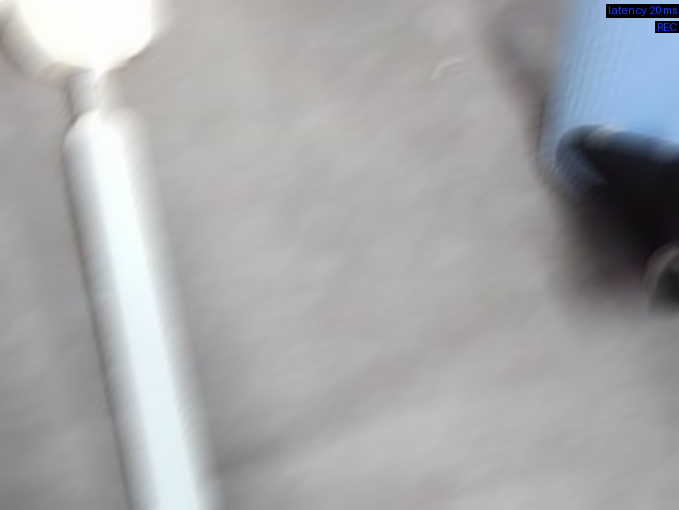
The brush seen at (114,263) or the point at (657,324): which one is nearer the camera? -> The brush seen at (114,263).
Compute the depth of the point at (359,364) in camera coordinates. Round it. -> 39 centimeters.
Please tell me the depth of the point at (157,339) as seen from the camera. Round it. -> 35 centimeters.
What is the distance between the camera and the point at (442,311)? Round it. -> 41 centimeters.
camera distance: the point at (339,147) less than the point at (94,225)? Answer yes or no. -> No.
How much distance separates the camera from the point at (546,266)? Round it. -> 44 centimeters.
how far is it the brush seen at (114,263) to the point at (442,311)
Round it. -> 12 centimeters.
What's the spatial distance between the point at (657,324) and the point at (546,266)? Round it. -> 5 centimeters.
